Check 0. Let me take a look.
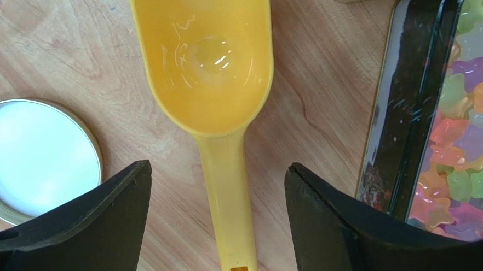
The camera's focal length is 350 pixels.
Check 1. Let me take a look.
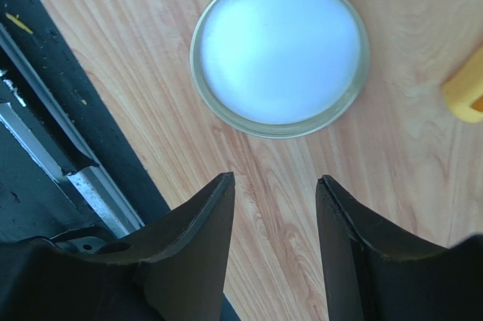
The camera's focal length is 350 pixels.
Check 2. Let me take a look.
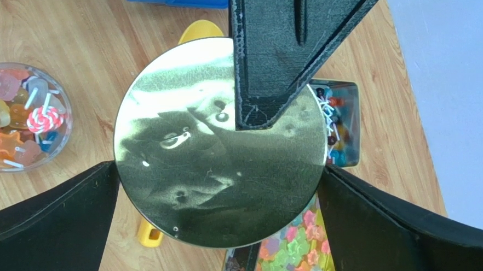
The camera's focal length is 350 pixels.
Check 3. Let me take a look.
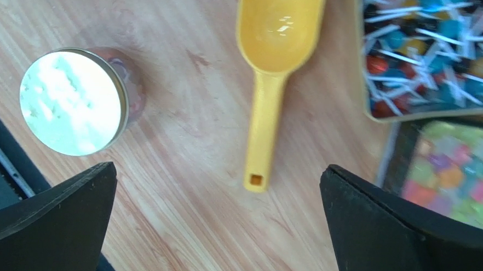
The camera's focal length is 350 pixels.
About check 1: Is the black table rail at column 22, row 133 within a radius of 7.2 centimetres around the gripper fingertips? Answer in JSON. {"estimate": false}
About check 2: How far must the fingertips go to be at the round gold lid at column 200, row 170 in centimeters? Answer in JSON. {"estimate_cm": 1.7}
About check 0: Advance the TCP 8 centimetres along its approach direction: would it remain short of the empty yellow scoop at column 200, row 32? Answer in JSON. {"estimate": false}
